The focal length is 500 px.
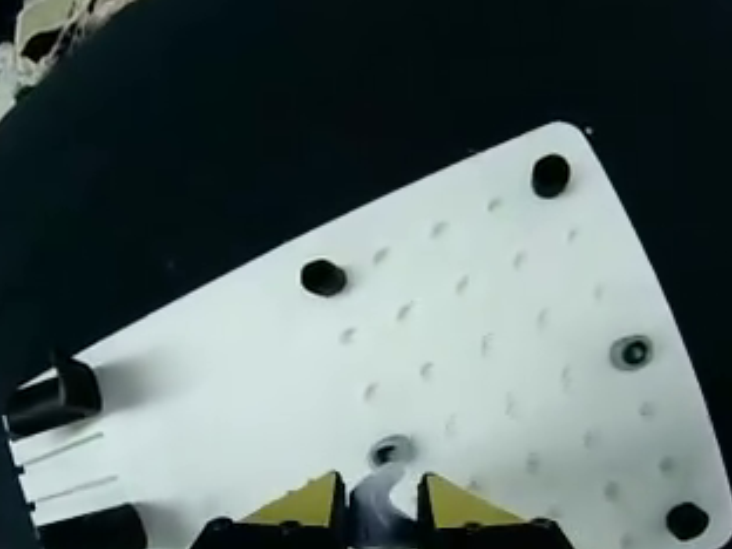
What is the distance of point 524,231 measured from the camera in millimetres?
152

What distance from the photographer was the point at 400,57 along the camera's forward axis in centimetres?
18.3

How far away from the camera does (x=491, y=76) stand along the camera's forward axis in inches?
6.77

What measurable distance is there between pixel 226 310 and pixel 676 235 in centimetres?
16.2

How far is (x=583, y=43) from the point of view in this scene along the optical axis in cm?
16.4

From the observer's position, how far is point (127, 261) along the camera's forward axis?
20.3cm

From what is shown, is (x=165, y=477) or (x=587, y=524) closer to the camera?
(x=587, y=524)

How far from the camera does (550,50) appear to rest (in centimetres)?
16.7

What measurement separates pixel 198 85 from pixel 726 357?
242mm

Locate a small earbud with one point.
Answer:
(383, 522)

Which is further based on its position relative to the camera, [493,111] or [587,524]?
[493,111]

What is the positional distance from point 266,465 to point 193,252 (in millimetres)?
89

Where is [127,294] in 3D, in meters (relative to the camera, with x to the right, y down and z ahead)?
(-0.105, 0.008, 0.200)

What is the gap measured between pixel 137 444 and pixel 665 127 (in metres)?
0.238

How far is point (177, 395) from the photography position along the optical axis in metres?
0.176

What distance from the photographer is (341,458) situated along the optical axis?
0.156 m

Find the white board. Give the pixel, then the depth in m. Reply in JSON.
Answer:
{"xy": [526, 301], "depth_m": 0.148}

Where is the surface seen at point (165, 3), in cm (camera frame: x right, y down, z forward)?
(-11.3, -15.2, 23.1)

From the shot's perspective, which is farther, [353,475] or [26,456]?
[26,456]
